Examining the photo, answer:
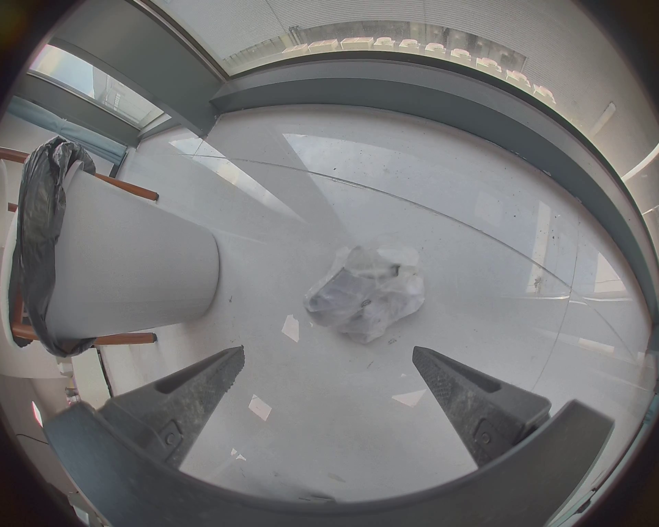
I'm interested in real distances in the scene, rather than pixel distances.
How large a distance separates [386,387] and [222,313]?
251 millimetres

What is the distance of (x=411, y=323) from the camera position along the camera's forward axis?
17.1 centimetres

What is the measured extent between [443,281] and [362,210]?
119 mm

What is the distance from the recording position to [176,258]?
0.175 m

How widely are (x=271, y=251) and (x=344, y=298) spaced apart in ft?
0.497

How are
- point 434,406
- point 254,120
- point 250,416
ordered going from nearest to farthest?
1. point 434,406
2. point 250,416
3. point 254,120

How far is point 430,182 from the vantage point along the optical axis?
0.584 feet

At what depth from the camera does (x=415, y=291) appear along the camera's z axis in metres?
0.138

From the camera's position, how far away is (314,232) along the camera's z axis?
0.215 metres

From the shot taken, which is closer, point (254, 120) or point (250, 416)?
point (250, 416)

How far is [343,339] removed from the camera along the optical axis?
191 mm

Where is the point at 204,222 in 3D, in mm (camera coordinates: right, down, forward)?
(-233, -77, 288)

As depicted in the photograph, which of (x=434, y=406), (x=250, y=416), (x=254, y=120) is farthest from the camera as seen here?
(x=254, y=120)

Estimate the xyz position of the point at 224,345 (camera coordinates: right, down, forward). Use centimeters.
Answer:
(-16.5, 13.0, 24.3)

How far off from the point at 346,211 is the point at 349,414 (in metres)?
0.247

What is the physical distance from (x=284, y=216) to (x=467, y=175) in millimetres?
237

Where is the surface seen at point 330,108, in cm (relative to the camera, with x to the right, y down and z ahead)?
(0.3, -25.0, 23.1)

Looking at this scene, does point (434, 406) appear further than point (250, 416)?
No

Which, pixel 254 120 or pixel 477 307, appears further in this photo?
pixel 254 120

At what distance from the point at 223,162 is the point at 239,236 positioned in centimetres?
17.8

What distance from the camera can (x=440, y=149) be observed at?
176 millimetres

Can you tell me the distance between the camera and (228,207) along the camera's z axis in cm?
27.0

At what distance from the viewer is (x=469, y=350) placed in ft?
0.483
